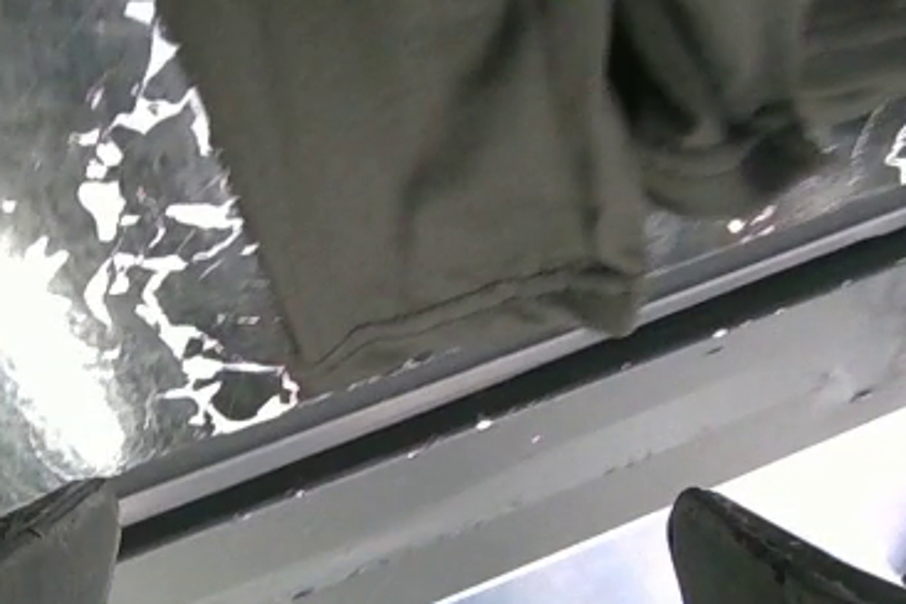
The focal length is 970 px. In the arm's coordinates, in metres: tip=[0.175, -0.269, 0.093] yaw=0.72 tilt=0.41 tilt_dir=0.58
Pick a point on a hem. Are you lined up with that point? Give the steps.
Hem: pixel (573, 295)
Spot straight below the gripper: (239, 176)
Gap right in the picture ≈ 0.071 m
Gap up in the picture ≈ -0.041 m
Picture right, in the arm's axes = (cos(yaw), sin(yaw)) = (cos(0.72), sin(0.72)) = (0.752, 0.659)
Picture up, in the arm's axes = (-sin(yaw), cos(yaw)) = (-0.659, 0.752)
Move = gap right · picture right + gap up · picture up = 0.071 · (0.752, 0.659) + (-0.041) · (-0.659, 0.752) = (0.080, 0.016) m
Target = tip + move = (0.175, -0.269) + (0.080, 0.016) = (0.255, -0.253) m
Distance to move = √(0.080² + 0.016²) = 0.082 m
Lined up (within 0.02 m)? 0.082 ≥ 0.02, so no
